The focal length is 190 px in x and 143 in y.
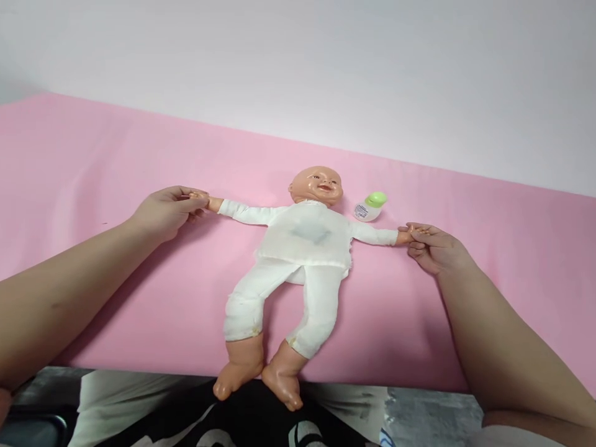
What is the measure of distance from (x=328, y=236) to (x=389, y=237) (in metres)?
0.149

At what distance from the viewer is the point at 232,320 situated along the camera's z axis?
0.249 metres

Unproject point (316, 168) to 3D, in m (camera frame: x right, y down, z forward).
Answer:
(0.040, -0.155, 0.413)

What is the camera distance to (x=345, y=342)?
0.926ft

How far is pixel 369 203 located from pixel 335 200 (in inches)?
3.35

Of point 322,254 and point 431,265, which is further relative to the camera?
point 431,265

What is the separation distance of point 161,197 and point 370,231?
39.1cm

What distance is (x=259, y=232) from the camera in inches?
15.66

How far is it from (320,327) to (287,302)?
0.080 meters

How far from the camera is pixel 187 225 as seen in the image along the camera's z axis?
38.8 centimetres

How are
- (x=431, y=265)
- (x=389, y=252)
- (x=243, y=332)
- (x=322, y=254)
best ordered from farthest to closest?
(x=389, y=252) > (x=431, y=265) > (x=322, y=254) > (x=243, y=332)

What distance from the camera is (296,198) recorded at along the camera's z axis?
1.371ft

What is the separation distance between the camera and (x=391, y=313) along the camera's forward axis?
0.319 meters

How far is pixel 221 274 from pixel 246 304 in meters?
0.106

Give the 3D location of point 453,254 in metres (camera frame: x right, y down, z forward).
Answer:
(0.275, 0.072, 0.326)

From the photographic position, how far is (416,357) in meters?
0.279

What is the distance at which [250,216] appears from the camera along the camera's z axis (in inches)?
15.71

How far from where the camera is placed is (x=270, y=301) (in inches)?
12.28

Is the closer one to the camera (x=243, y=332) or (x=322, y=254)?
(x=243, y=332)

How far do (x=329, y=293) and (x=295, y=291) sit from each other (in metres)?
0.067

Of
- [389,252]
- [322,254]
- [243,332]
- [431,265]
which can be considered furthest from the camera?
[389,252]

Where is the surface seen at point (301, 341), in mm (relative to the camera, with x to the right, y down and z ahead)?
(4, 193, 240)
